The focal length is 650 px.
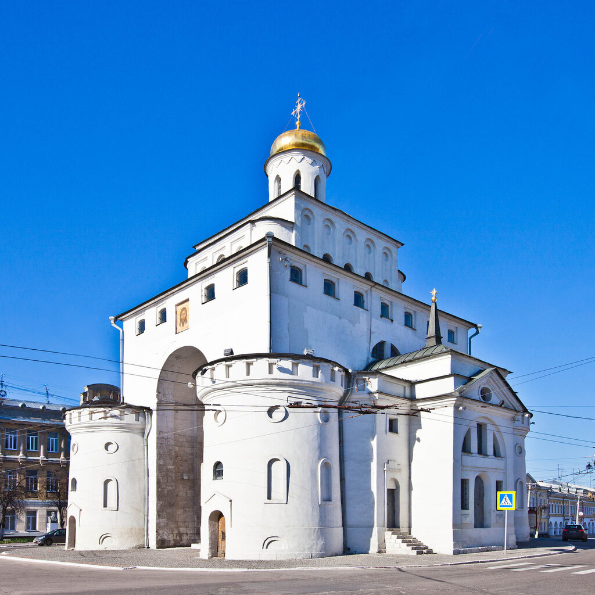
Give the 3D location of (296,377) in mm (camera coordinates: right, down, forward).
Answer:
(-54, 2977, 23953)

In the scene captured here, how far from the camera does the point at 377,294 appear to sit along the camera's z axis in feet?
105

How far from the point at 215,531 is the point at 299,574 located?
21.5ft

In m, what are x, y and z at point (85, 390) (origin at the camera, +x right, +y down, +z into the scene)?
(-15.50, 6.78, 47.41)

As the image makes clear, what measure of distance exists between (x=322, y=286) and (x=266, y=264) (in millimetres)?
3466

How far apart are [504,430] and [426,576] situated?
1329 cm

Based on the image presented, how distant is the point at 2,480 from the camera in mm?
47062

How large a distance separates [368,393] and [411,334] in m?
7.56

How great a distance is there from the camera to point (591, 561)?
902 inches

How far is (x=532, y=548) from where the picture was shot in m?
28.6

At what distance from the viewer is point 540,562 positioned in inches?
860

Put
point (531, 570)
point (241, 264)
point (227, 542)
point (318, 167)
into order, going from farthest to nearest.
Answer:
1. point (318, 167)
2. point (241, 264)
3. point (227, 542)
4. point (531, 570)

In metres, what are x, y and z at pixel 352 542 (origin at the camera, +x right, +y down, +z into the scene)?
(2.15, 9.53, 25.14)

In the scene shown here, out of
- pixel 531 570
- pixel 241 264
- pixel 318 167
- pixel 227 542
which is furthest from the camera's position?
pixel 318 167

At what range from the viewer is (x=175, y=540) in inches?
1197

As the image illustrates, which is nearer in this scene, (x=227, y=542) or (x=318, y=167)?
(x=227, y=542)

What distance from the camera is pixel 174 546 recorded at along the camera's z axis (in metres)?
30.3

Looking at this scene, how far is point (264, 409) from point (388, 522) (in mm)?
7931

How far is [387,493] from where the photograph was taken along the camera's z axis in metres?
26.7

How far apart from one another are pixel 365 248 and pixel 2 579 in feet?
74.6

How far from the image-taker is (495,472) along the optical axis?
2858cm

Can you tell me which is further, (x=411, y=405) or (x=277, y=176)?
(x=277, y=176)

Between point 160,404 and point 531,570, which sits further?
point 160,404
